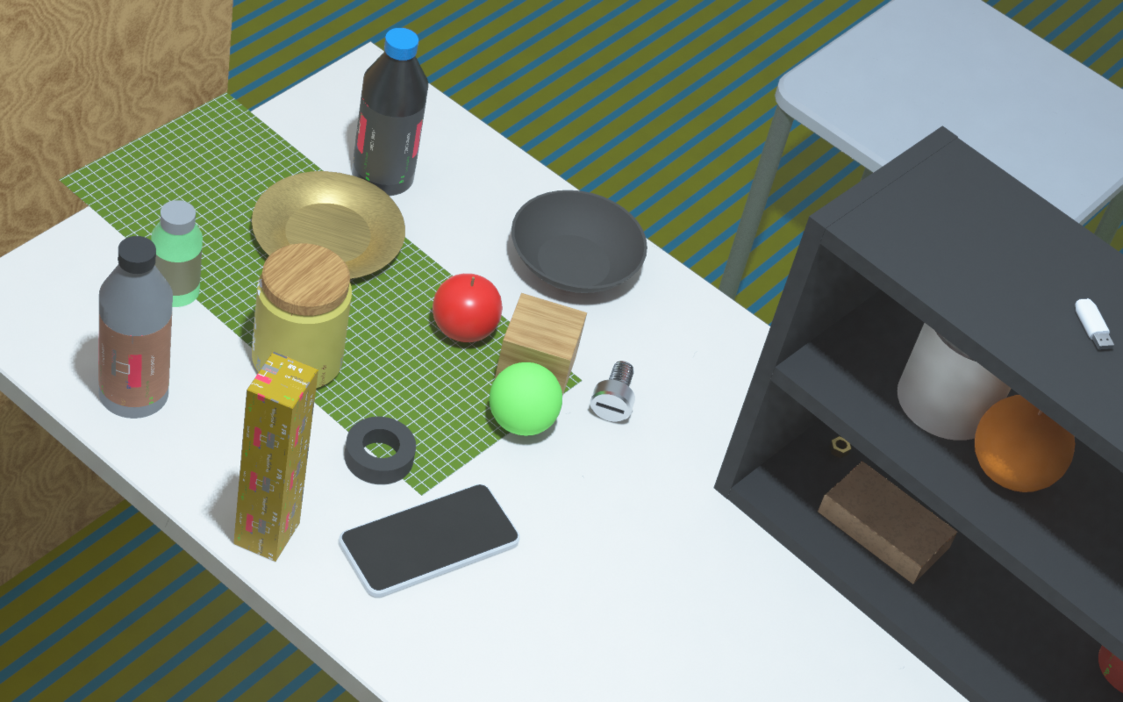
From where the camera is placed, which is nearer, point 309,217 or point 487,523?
point 487,523

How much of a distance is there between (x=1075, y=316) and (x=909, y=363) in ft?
0.524

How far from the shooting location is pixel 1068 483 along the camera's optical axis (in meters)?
1.667

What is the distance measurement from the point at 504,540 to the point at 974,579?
0.406 meters

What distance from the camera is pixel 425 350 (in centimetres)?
188.6

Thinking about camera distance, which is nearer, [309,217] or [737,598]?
[737,598]

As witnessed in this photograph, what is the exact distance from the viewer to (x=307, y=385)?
5.181 feet

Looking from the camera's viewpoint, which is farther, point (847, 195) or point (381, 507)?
point (381, 507)

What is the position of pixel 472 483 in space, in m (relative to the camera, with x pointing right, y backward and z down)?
(-0.076, -1.793, 0.113)

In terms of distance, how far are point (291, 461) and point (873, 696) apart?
51.4cm

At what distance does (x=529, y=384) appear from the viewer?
5.888 feet

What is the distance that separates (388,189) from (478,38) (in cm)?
158.1

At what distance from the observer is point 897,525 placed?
1786mm

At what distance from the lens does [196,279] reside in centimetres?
186.2

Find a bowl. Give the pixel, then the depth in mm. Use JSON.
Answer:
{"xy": [578, 240], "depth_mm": 2008}

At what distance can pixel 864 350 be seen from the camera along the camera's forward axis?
1729mm

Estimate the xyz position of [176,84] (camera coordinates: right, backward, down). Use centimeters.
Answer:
(-42.6, -231.2, -29.5)

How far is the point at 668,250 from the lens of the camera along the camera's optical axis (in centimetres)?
327.0
